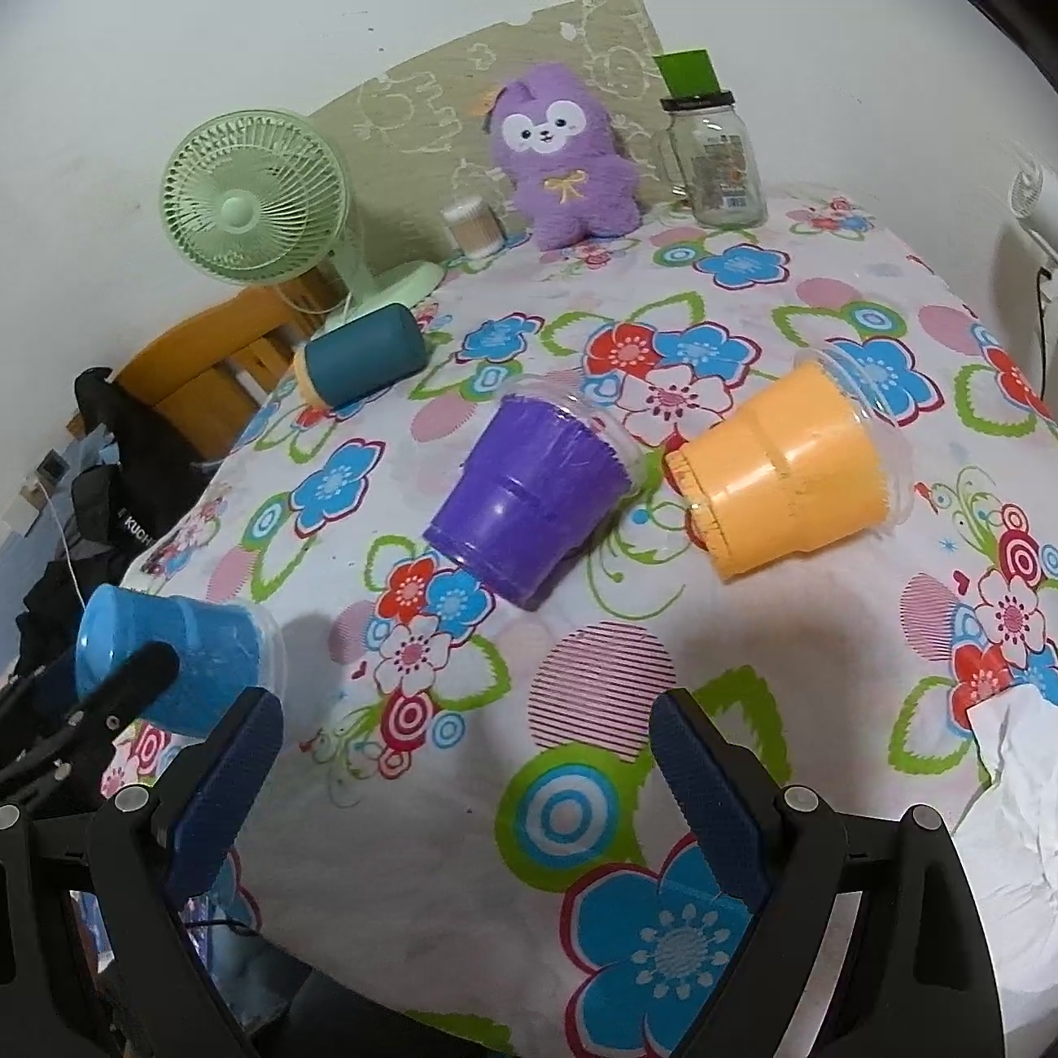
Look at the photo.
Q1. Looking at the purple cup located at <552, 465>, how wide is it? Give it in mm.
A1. 81 millimetres

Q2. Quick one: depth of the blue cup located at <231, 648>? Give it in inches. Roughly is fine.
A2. 7 inches

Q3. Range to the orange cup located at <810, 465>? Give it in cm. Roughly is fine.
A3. 13 centimetres

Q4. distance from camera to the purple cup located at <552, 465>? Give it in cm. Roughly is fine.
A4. 18 centimetres

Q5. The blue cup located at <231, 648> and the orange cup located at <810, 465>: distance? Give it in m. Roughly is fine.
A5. 0.23 metres

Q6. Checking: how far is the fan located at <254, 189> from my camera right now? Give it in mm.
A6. 362 millimetres

